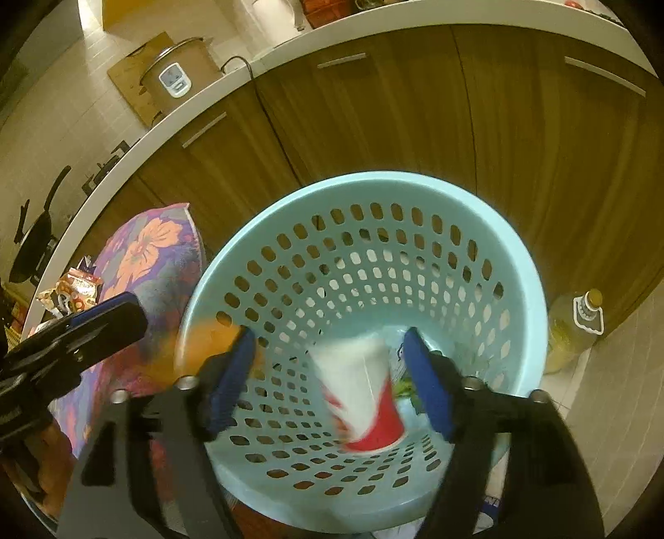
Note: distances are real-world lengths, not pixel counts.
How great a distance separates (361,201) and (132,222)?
37.1cm

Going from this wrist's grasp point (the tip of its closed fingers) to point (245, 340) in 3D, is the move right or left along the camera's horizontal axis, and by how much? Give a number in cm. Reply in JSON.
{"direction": "left", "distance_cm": 3.9}

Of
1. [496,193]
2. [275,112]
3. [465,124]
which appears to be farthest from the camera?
[275,112]

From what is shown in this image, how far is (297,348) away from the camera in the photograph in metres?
0.308

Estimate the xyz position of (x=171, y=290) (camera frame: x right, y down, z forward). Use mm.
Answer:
(-136, 17, 186)

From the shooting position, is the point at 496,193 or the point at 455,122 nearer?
the point at 455,122

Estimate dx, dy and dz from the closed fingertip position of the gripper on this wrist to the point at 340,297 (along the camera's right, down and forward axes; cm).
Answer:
(1.0, 0.0, 20.7)

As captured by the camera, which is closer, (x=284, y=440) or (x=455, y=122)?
(x=284, y=440)

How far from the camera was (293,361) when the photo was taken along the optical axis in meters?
0.298

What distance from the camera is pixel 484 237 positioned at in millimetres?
151

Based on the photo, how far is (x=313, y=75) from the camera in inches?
18.93

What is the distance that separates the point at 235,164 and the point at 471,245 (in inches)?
24.91

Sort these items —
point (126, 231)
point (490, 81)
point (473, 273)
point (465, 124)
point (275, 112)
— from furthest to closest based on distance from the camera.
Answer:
1. point (275, 112)
2. point (465, 124)
3. point (126, 231)
4. point (490, 81)
5. point (473, 273)

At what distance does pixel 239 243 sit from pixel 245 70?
572 millimetres

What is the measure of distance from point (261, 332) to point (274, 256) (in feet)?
0.276

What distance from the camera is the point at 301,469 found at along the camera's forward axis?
0.147m

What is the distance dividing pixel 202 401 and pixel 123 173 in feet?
2.010

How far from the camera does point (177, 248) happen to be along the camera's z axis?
20.8 cm

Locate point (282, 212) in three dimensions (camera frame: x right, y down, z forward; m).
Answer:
(-0.048, -0.056, 0.243)

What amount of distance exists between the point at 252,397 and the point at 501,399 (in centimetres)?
21.6

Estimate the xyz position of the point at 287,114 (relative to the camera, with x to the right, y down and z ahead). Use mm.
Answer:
(-128, -455, 640)

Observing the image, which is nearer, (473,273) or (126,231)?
(473,273)

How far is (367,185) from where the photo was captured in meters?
0.218

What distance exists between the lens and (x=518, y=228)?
1.456 feet

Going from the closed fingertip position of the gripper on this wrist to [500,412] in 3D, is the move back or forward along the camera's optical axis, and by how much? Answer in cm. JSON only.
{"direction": "back", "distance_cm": 7.2}

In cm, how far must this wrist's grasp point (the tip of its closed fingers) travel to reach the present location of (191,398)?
7.9

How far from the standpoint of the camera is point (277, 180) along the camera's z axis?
2.385 ft
